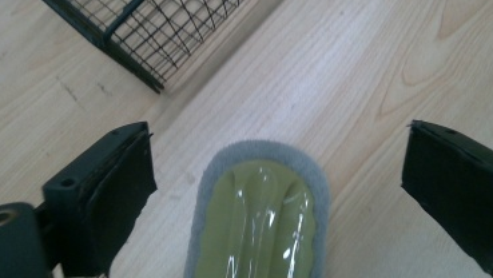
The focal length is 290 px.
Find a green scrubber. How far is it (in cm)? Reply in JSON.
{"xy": [257, 218], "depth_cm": 15.0}
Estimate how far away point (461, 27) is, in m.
0.203
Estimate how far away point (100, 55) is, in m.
0.232
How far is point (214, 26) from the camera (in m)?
0.226
